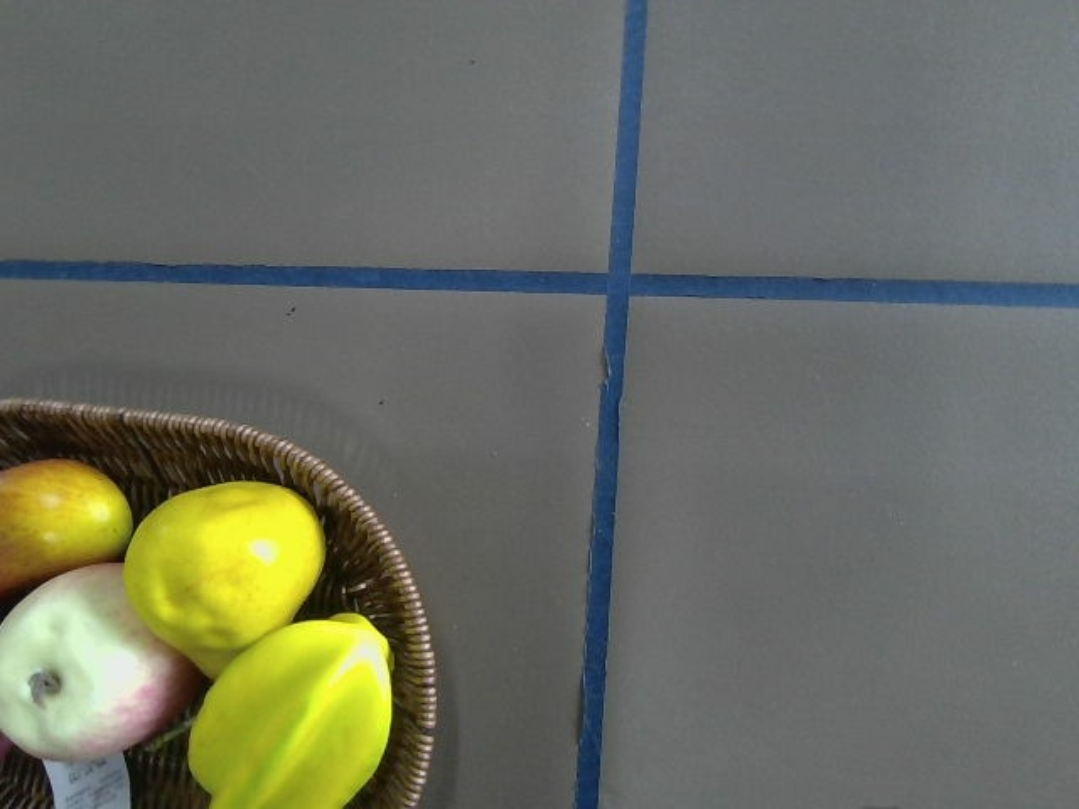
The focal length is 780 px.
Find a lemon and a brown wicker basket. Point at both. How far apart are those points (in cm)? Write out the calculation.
Lemon: pixel (223, 563), depth ≈ 29.2 cm
Brown wicker basket: pixel (159, 455), depth ≈ 35.7 cm
Gap across the image ≈ 6.7 cm
Depth gap = 35.7 - 29.2 = 6.5 cm
Straight-line distance = √(gap across the image² + depth gap²) = √(6.7² + 6.5²) = 9.3 cm
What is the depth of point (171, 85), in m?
0.402
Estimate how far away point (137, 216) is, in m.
0.400
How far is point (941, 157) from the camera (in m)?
0.338
